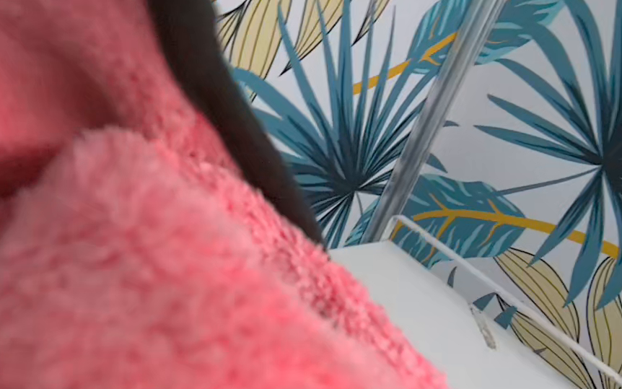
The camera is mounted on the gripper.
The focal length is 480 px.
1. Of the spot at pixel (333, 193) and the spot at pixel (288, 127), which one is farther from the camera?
the spot at pixel (333, 193)
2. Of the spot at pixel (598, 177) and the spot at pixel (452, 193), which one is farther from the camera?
the spot at pixel (452, 193)
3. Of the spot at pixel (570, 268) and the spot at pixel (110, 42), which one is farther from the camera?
the spot at pixel (570, 268)
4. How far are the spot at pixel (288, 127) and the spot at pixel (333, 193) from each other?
17.6 centimetres
